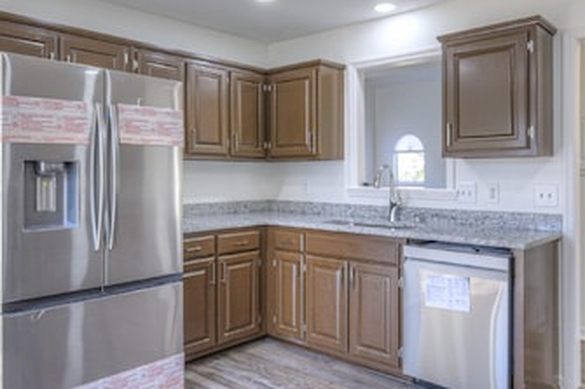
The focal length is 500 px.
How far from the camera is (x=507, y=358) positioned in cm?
264

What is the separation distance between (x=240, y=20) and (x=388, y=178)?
1.76 meters

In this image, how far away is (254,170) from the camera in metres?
4.67

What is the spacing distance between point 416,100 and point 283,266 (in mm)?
4810

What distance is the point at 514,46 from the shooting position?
2888 mm

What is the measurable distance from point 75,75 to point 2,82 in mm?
326

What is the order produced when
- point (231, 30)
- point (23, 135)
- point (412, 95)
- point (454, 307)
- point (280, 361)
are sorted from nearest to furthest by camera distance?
1. point (23, 135)
2. point (454, 307)
3. point (280, 361)
4. point (231, 30)
5. point (412, 95)

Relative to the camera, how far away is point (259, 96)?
4.27 m

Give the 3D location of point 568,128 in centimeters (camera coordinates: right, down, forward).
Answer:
(169, -41, 297)

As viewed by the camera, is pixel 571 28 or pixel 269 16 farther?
pixel 269 16

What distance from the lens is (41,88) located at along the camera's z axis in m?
2.38

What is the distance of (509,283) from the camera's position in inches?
103

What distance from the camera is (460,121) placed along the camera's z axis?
3156mm

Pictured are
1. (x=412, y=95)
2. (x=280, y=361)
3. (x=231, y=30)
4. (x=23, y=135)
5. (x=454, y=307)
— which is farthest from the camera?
(x=412, y=95)

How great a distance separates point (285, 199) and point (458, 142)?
1.94 meters

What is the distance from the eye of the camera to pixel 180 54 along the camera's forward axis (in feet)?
12.0

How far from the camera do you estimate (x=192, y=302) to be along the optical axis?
342cm

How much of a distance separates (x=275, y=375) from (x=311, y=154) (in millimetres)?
1713

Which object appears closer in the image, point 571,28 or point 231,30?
point 571,28

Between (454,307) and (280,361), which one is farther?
(280,361)

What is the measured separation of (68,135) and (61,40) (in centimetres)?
95

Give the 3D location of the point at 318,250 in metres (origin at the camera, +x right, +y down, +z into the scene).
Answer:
(0.19, 0.39, 3.52)

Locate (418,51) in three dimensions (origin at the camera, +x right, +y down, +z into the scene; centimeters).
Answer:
(95, -108, 367)
